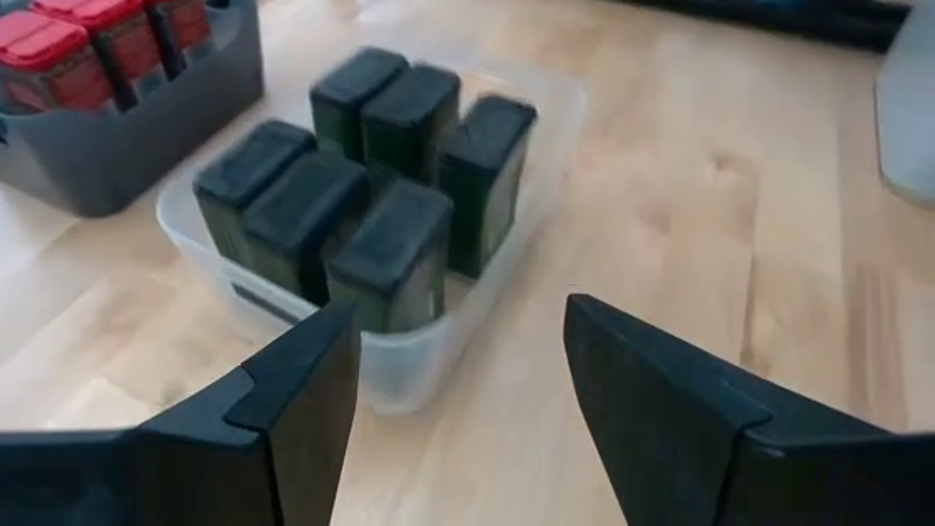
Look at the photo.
### What planar move lines the claw up with the lid near column 27, row 40, no forward motion (cm)? Tell me briefly.
Approximately 23.7 centimeters to the left and 5.3 centimeters up.

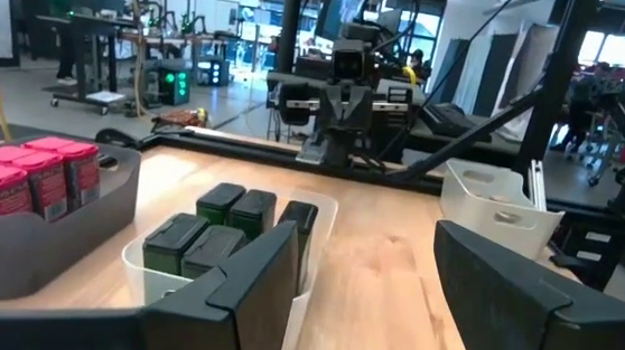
### What planar move lines the claw up with the dark grey tray near column 25, row 248, no forward motion (cm)? Tell me briefly.
Approximately 25.9 centimeters to the left and 9.8 centimeters down.

